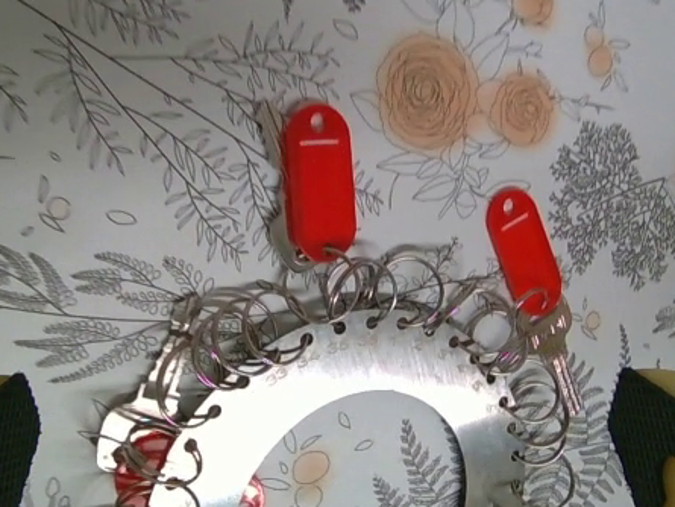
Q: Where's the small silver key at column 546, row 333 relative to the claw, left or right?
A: I'm going with right.
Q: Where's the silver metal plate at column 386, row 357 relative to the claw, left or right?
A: I'm going with right.
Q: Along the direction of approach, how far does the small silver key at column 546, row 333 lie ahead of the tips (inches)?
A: The small silver key at column 546, row 333: 4.2 in.
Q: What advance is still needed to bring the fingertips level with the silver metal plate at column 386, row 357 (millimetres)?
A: 81 mm in the pointing direction.
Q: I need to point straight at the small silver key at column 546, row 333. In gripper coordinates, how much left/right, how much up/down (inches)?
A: Aligning the claw with the small silver key at column 546, row 333 in the gripper frame takes 3.4 in to the right and 3.0 in down.
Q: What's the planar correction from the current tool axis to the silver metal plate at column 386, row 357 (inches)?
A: Shift 0.9 in to the right and 2.5 in down.
